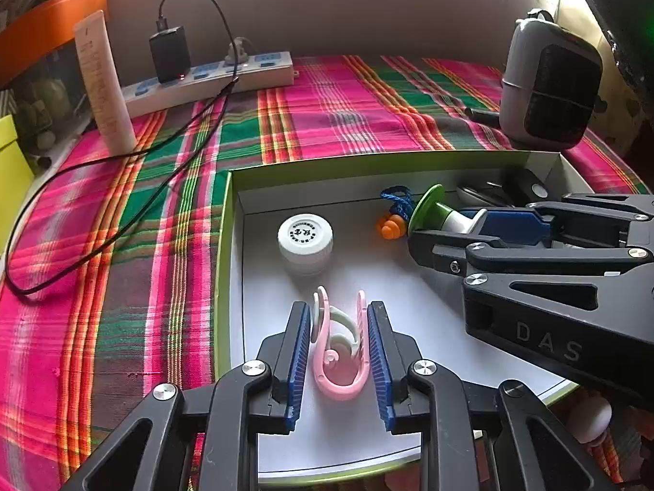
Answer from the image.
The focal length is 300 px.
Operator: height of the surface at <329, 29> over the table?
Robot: 31 mm
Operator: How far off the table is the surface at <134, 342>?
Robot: 0 mm
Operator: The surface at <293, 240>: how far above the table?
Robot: 21 mm
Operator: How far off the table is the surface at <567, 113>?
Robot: 51 mm
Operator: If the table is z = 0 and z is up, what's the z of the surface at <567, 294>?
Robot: 76 mm
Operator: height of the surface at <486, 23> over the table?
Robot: 81 mm
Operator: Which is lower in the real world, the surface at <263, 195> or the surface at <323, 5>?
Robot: The surface at <263, 195>
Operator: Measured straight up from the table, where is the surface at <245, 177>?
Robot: 30 mm
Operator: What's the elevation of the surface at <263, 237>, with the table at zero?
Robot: 0 mm
